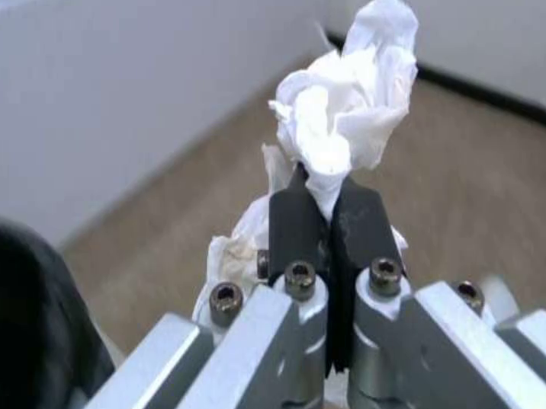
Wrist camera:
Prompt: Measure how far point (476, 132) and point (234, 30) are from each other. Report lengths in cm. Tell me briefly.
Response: The Euclidean distance from point (476, 132) to point (234, 30) measures 77.7 cm.

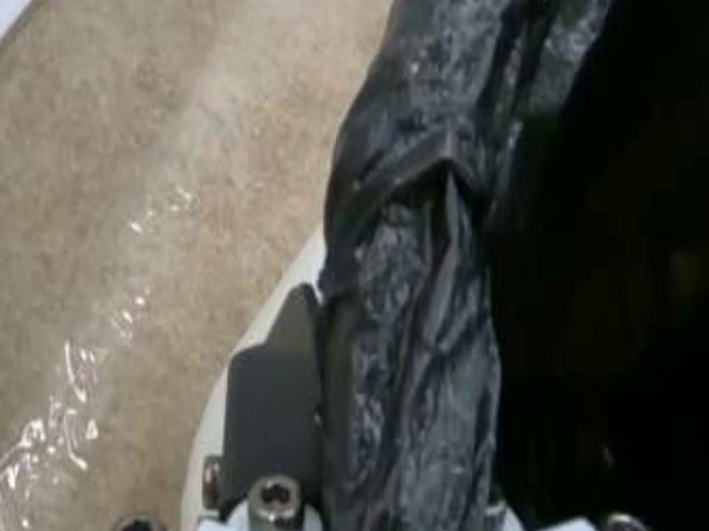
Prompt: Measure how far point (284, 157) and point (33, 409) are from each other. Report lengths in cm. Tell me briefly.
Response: The Euclidean distance from point (284, 157) to point (33, 409) measures 26.9 cm.

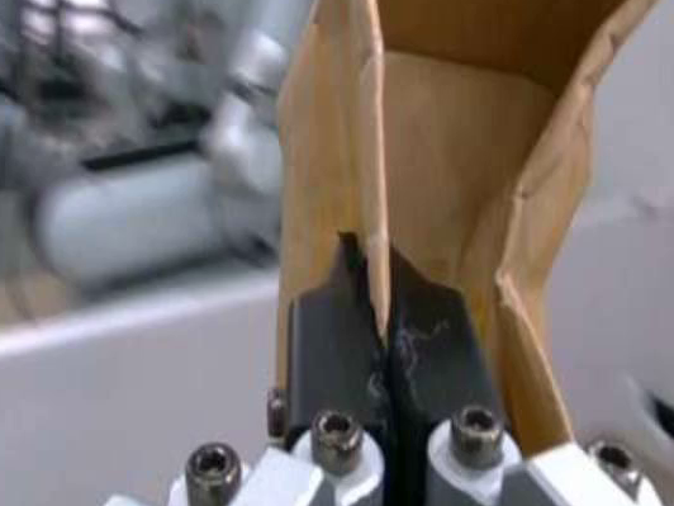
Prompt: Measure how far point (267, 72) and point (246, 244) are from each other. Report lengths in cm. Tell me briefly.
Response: The Euclidean distance from point (267, 72) to point (246, 244) measures 31.5 cm.

